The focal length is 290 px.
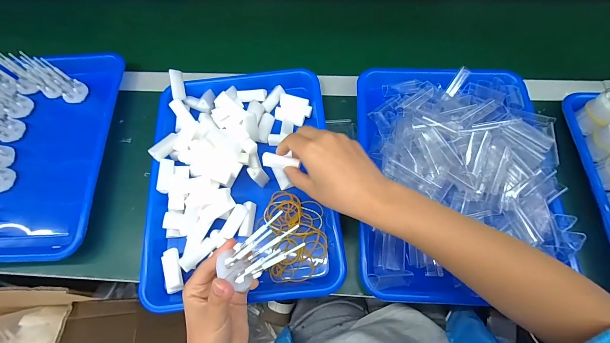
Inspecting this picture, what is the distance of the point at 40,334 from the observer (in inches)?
20.45

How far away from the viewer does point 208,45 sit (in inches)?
35.42

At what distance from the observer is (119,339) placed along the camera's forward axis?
49.6cm

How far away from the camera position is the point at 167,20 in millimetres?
792

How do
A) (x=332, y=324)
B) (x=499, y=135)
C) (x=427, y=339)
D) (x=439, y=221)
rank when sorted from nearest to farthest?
(x=439, y=221), (x=499, y=135), (x=427, y=339), (x=332, y=324)

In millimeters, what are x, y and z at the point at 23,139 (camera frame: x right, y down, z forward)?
(-452, -51, 458)

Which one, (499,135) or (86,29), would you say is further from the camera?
(86,29)

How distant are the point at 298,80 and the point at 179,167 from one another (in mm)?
226

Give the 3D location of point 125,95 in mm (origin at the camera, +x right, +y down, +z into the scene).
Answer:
(-298, -127, 474)

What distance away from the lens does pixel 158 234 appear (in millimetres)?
373

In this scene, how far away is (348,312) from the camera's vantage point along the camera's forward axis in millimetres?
518

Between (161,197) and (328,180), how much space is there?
242 mm

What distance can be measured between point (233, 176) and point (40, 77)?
35.7 cm

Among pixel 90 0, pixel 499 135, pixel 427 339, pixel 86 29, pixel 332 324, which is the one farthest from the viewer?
pixel 86 29

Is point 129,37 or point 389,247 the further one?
point 129,37

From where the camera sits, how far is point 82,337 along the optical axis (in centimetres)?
42.6

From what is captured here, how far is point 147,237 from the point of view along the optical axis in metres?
0.363

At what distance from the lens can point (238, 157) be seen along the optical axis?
38.4cm

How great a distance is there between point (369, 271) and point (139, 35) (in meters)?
0.864

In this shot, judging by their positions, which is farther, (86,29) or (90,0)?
(86,29)

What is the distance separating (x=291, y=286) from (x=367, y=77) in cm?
32.2

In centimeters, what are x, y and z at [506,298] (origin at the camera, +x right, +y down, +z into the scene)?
(18.4, 11.6, 26.1)

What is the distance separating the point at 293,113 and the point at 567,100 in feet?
1.317
